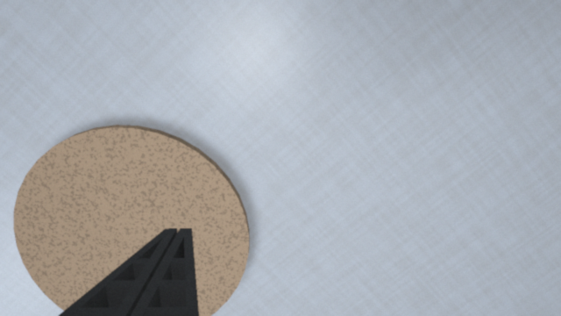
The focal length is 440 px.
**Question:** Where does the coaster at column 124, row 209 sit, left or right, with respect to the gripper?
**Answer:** Hmm, left.

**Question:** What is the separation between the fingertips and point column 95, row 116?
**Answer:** Around 7.0cm, I'd say.

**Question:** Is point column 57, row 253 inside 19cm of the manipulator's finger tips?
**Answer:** yep

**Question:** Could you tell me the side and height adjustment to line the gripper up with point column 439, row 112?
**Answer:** 8.5cm right and 2.1cm up, roughly.

